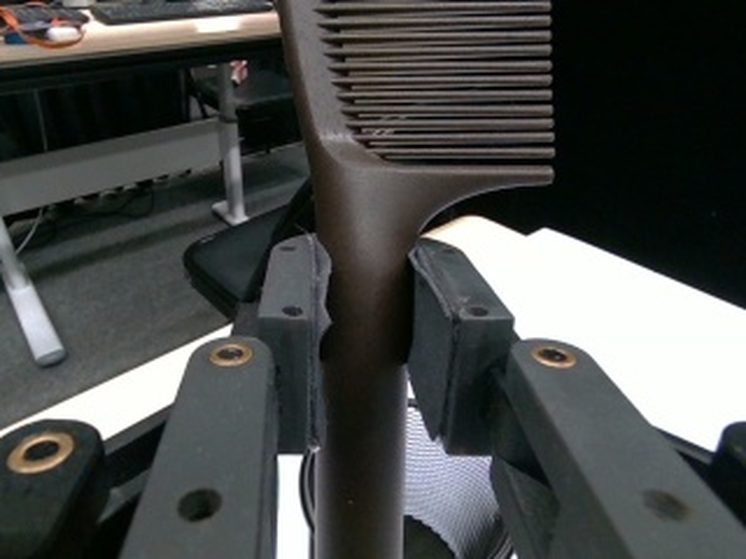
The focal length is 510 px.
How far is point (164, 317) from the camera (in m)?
1.451
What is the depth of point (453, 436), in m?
0.082
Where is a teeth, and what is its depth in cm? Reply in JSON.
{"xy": [439, 64], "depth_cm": 9.7}
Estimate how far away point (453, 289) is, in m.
0.086
